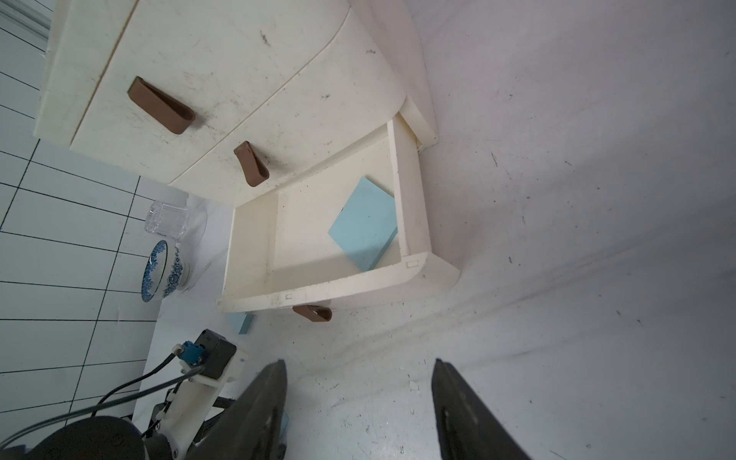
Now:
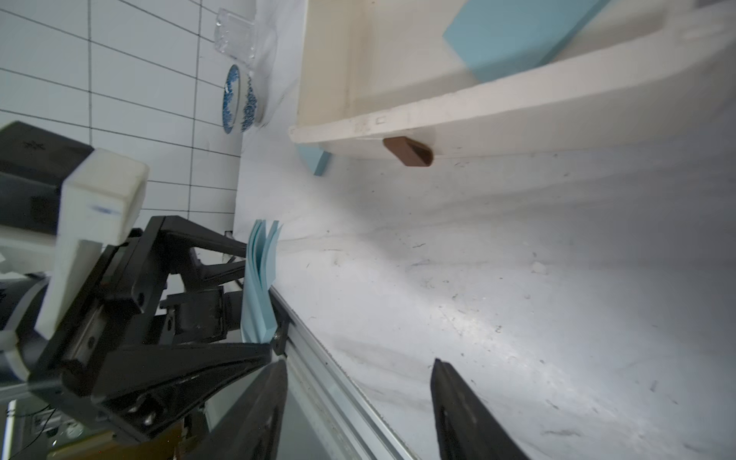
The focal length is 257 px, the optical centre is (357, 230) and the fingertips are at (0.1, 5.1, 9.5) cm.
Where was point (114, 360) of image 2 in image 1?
out of view
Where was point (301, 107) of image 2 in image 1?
[228, 283]
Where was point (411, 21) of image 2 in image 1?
[309, 221]
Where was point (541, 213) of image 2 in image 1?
[405, 343]
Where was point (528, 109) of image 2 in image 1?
[364, 292]
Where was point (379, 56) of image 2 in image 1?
[290, 240]
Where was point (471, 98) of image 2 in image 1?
[337, 285]
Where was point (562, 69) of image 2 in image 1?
[373, 274]
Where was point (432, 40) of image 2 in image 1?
[323, 234]
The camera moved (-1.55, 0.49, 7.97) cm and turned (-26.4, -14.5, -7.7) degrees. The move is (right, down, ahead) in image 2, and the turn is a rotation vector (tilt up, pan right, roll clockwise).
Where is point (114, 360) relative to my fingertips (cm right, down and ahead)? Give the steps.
In image 1: out of view, so can't triangulate
Estimated depth ~ 11.9 cm
Right of the camera ~ -11.3 cm
Down from the camera ~ 5.6 cm
Offset = (right, down, depth) - fingertips = (-11.3, 5.6, 11.9) - (0.1, 5.1, 9.5) = (-11.4, 0.5, 2.4) cm
Between the fingers? no
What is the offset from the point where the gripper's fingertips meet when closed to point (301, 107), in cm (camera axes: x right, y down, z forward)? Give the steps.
In image 1: (228, 283)
Lens distortion: small, but non-square pixels can throw off triangulation
Estimated depth ~ 25.0 cm
Right of the camera ~ -5.4 cm
Down from the camera ~ -11.2 cm
Offset = (right, down, depth) - fingertips = (-5.4, -11.2, 25.0) - (0.1, 5.1, 9.5) = (-5.5, -16.3, 15.5) cm
Between the fingers? no
